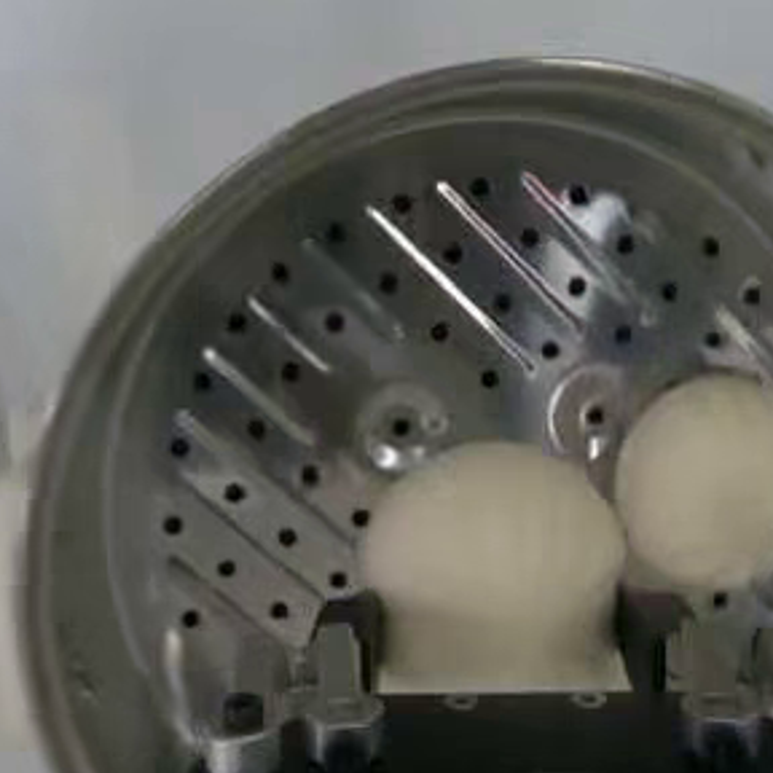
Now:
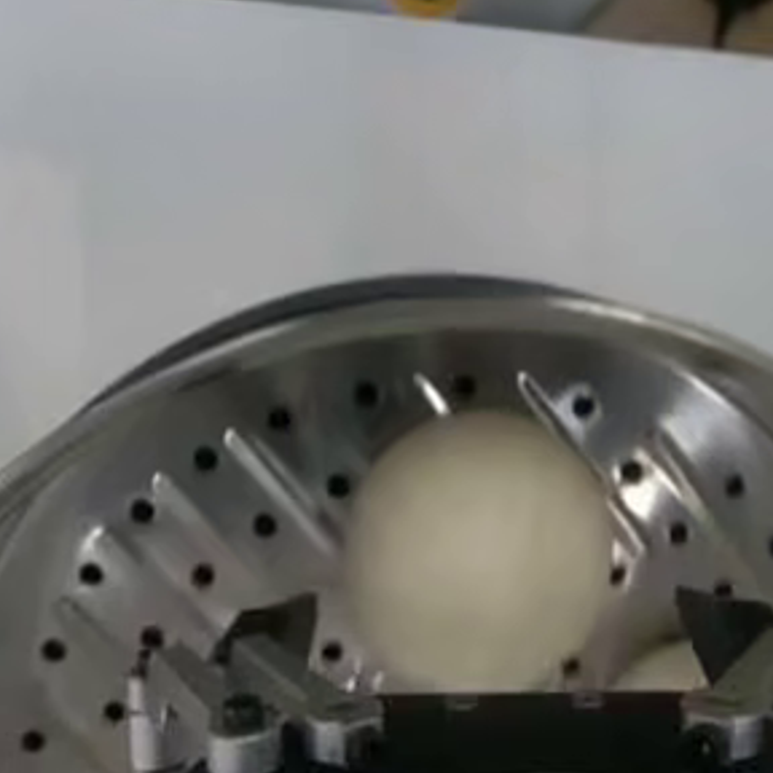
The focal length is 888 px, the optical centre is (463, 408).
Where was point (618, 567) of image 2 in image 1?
[621, 328]
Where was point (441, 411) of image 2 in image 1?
[466, 211]
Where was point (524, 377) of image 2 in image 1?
[522, 171]
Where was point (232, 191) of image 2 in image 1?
[251, 95]
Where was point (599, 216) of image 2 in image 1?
hidden
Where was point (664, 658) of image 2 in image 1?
[674, 395]
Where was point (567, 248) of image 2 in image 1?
hidden
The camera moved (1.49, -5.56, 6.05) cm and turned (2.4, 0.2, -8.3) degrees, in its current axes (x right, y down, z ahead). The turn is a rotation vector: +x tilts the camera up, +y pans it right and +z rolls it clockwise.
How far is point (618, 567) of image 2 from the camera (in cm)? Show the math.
Same point in image 1: (621, 328)
Lens distortion: small
Without the rotation = (621, 328) rotated by (-2.4, -0.2, 8.3) degrees = (625, 389)
Parallax in y = 389 - 567 = -178 px
Pixels from centre = 389 - 408 = -19 px
Depth = (focal length * move down - pixels from centre * move ahead) / parallax = (888 * (-5.56) - (-19) * 6.05) / (-178) = (-4937.28 - (-114.95)) / (-178) = -4822.33 / (-178) = 27.1 cm
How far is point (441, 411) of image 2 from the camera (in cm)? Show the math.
Same point in image 1: (466, 211)
Lens distortion: small
Without the rotation = (466, 211) rotated by (-2.4, -0.2, 8.3) degrees = (488, 252)
Parallax in y = 252 - 411 = -159 px
Pixels from centre = 252 - 408 = -156 px
Depth = (focal length * move down - pixels from centre * move ahead) / parallax = (888 * (-5.56) - (-156) * 6.05) / (-159) = (-4937.28 - (-943.8)) / (-159) = -3993.48 / (-159) = 25.1 cm
